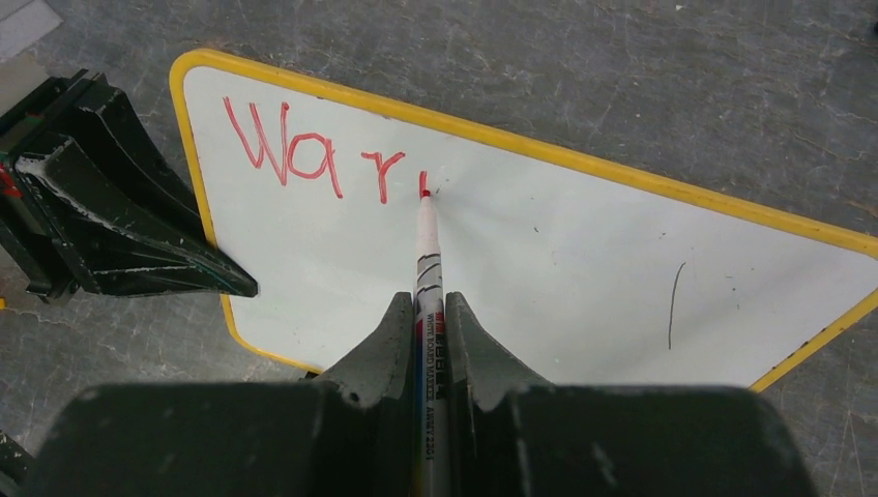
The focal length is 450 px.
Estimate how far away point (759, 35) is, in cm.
35.0
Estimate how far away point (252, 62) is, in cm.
17.5
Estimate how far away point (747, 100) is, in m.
0.345
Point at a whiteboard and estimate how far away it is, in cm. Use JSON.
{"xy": [568, 242], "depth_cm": 19.1}
